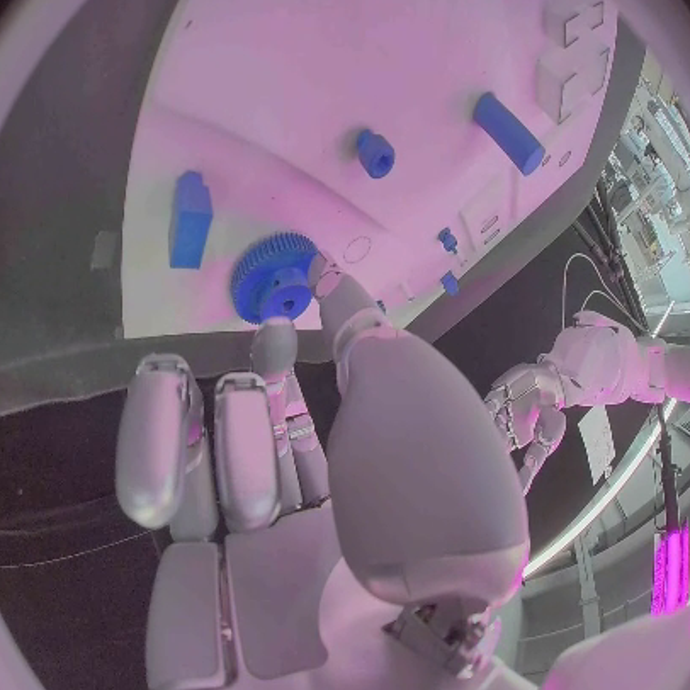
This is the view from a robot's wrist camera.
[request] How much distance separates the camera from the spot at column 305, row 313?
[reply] approximately 20.3 cm
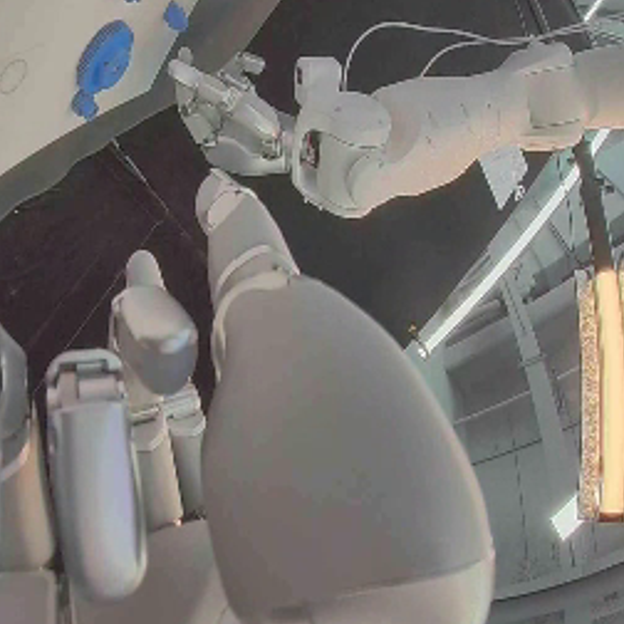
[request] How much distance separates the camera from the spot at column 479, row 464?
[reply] approximately 250.2 cm
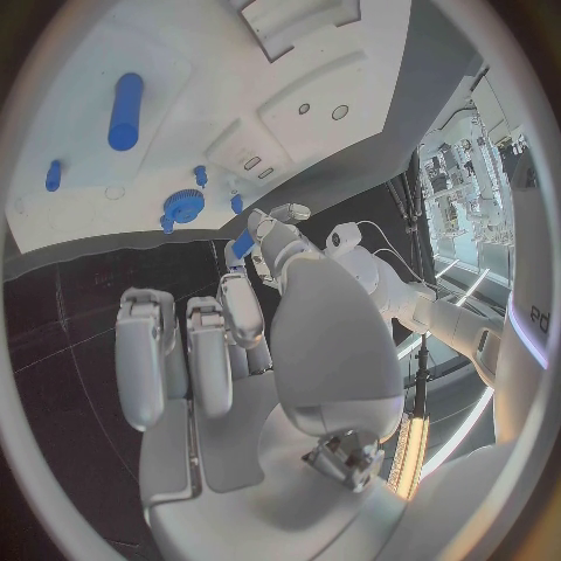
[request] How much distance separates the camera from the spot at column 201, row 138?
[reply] approximately 12.1 cm
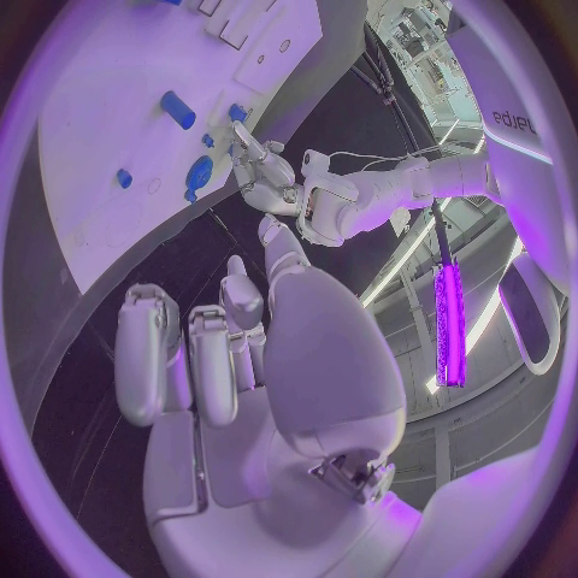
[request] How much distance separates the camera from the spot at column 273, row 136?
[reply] approximately 45.7 cm
